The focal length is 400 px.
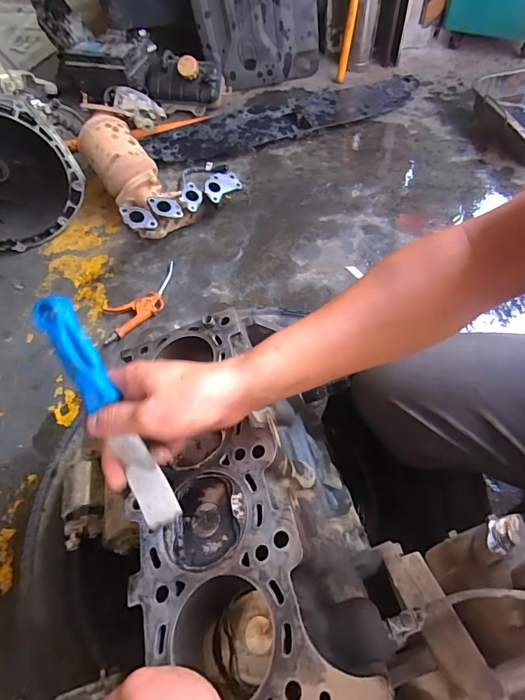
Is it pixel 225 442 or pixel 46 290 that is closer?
pixel 225 442

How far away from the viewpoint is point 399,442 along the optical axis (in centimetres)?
50.0

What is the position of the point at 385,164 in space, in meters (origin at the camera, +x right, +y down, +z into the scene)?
(0.370, -0.559, 1.091)

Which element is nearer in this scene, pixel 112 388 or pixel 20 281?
pixel 112 388

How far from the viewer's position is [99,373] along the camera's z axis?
0.338 m

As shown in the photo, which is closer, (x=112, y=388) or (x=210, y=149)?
(x=112, y=388)

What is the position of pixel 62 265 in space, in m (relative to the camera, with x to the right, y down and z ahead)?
(-0.490, -0.223, 1.001)

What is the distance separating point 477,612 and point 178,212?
86.5 centimetres

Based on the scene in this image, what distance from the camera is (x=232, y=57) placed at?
123.4 centimetres

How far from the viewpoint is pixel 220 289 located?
0.917m

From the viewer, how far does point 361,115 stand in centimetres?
118.5

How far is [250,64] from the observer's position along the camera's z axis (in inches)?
49.29

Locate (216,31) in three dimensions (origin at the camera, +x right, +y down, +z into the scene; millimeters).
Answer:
(-141, -1030, 1170)

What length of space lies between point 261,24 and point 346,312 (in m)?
1.320

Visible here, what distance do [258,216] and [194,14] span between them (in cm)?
79.5

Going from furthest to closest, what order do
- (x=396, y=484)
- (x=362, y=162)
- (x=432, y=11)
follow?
1. (x=432, y=11)
2. (x=362, y=162)
3. (x=396, y=484)

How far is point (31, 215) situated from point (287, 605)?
1127 millimetres

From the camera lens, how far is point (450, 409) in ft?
1.479

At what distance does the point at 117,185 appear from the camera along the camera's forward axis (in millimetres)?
986

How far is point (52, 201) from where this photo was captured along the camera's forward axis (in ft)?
3.551

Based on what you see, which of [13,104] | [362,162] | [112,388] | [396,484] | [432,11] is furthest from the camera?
[432,11]

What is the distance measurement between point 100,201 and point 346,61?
98.8cm

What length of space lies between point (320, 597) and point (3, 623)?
0.556 meters
